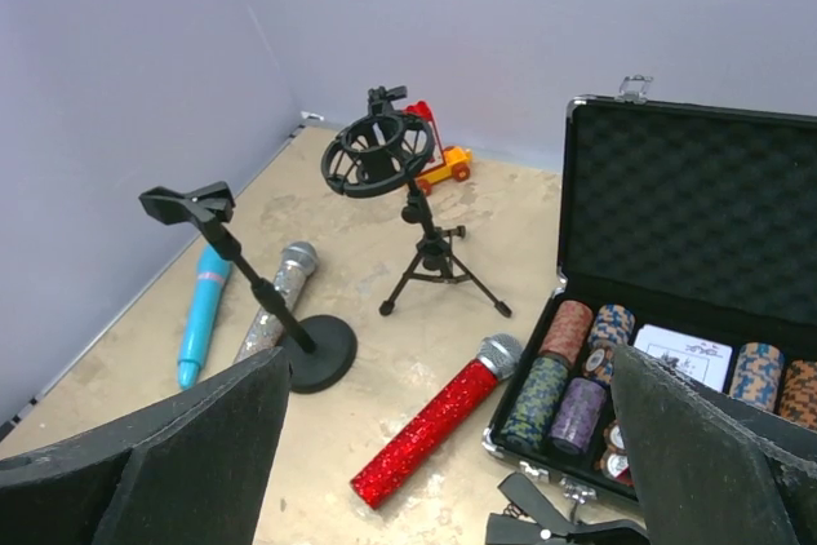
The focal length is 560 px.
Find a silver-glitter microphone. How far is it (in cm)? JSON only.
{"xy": [298, 253], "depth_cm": 77.1}
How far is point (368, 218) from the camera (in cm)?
84.9
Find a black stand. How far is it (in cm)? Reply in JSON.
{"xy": [318, 341], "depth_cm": 70.6}
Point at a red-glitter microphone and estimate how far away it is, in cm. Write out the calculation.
Pixel: (488, 370)
Edge pixels: (363, 499), (514, 339)
Size in the image = √((514 − 363)² + (499 − 339)²) = 220 px
Actual size ≈ 22.6 cm
Depth = focal length × actual size / size in the image = 560 × 22.6 / 220 = 57.5 cm
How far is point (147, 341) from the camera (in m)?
0.799
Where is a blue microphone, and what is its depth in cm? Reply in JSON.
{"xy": [211, 296], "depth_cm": 78.5}
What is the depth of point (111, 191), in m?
0.840
